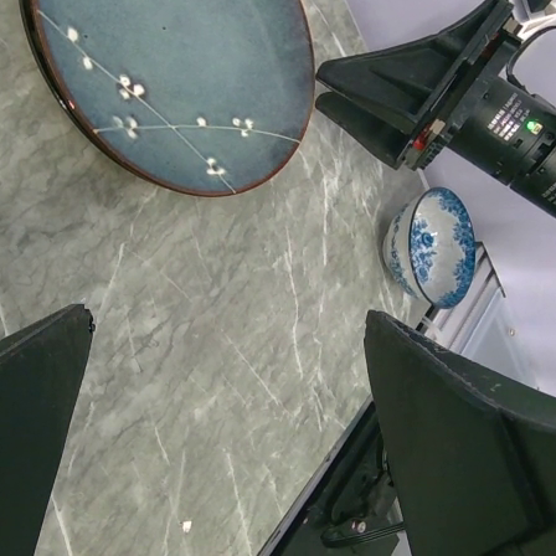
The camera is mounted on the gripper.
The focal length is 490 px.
Q: how far are the fingertips from the large dark teal plate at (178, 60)? Measure in cm.
24.2 centimeters
What's the distance between the gripper's fingertips and the blue-and-white bowl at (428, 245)? Measure in cm.
42.7 centimeters
